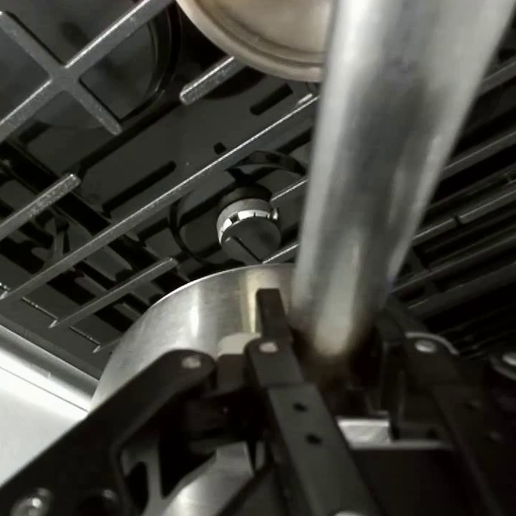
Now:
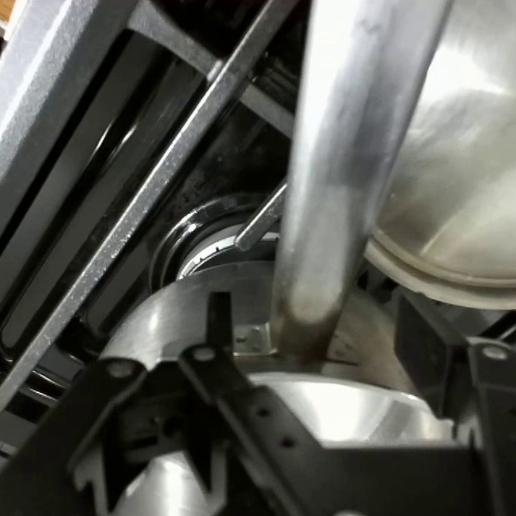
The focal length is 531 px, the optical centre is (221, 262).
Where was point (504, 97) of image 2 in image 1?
out of view
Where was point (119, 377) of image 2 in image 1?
on the gripper
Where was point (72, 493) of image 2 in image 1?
on the gripper
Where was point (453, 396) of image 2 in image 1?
on the gripper
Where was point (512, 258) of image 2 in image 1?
[290, 28]
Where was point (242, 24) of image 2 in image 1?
out of view
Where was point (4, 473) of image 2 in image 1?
on the gripper
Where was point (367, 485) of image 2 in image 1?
on the gripper
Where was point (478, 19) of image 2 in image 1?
out of view
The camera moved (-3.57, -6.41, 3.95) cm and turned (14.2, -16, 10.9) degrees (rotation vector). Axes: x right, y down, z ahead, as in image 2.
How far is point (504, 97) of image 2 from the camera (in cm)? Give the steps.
Match in image 1: out of view, so can't triangulate
Depth by eye ≈ 20.1 cm
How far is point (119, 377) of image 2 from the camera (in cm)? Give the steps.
Match in image 1: it moves with the camera, so can't triangulate
Depth by eye ≈ 11.6 cm
